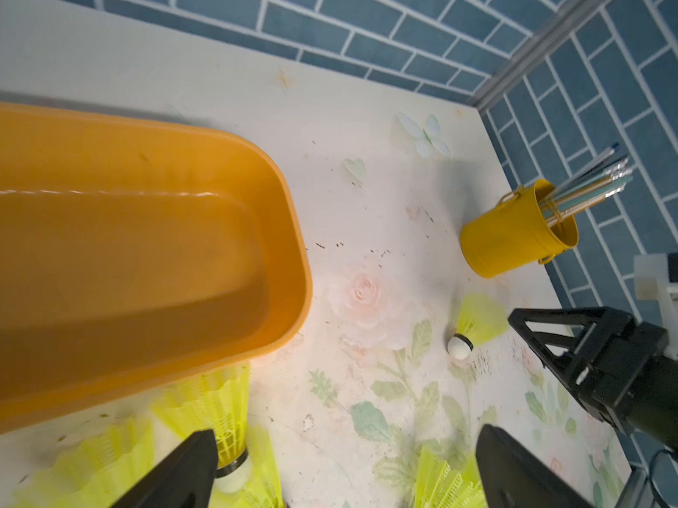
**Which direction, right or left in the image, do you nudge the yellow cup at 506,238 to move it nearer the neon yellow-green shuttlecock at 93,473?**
Left

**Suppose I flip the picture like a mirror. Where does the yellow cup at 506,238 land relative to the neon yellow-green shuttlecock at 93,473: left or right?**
Left

